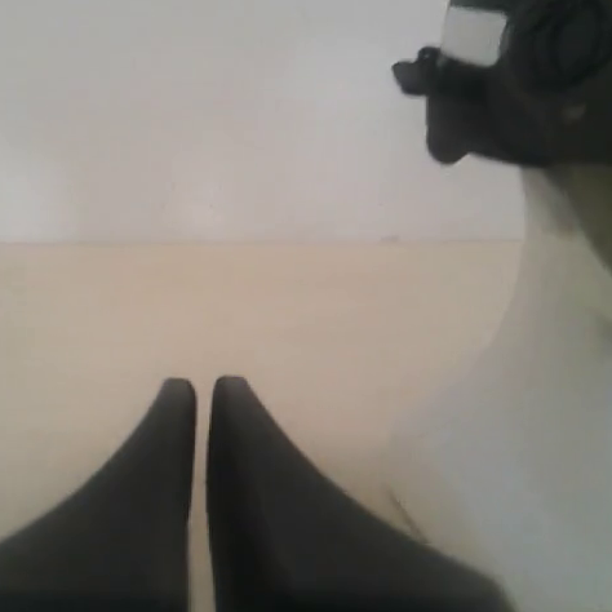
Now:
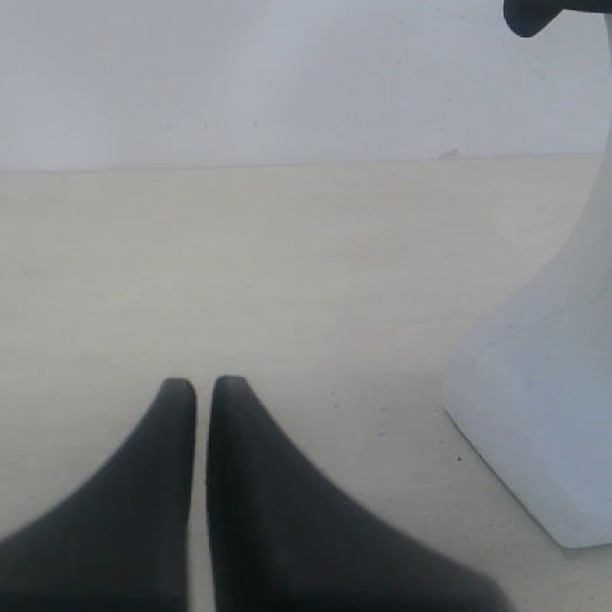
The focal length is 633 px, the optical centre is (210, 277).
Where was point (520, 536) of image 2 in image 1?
out of view
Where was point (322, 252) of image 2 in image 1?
[272, 332]
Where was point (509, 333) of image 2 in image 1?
[442, 423]
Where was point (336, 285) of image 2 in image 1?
[285, 366]
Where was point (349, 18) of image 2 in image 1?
[299, 113]
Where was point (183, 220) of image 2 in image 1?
[140, 296]
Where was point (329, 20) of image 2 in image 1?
[281, 113]
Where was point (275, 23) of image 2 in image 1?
[231, 115]
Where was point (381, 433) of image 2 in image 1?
hidden
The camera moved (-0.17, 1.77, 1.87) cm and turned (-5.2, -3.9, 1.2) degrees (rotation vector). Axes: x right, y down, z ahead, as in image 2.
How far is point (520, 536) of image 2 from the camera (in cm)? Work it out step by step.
Same point in image 1: out of view, so can't triangulate
Estimated depth: about 31.5 cm
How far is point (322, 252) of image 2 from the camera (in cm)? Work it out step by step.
Same point in image 1: (272, 332)
Lens distortion: small
Without the rotation = (272, 332) rotated by (5.2, 3.9, -1.2) degrees = (316, 273)
Parallax in y = 273 - 252 = 21 px
Pixels from centre = 273 - 277 = -4 px
Depth = (focal length * move down - pixels from centre * move ahead) / parallax = (633 * 1.77 - (-4) * 1.87) / 21 = (1120.41 - (-7.48)) / 21 = 1127.89 / 21 = 53.7 cm
